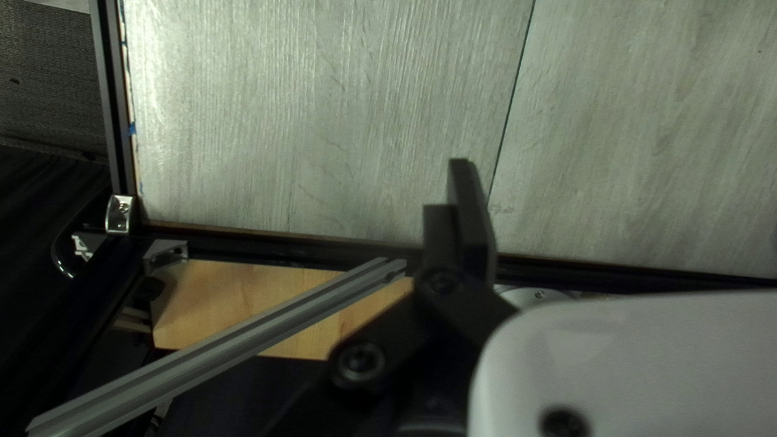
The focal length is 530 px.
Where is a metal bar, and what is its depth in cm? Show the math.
Position in the image: (176, 365)
Edges: (206, 338), (222, 371)
Size in the image = √((222 − 206)² + (371 − 338)²) = 37 px
True size ≈ 2.5 cm
Distance from the camera = focal length × true size ÷ size in the image = 530 × 2.5 ÷ 37 = 35.8 cm
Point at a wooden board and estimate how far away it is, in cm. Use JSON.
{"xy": [710, 52], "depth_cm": 42.7}
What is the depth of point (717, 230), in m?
0.506
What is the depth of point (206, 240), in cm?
48.0
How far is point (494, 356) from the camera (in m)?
0.079
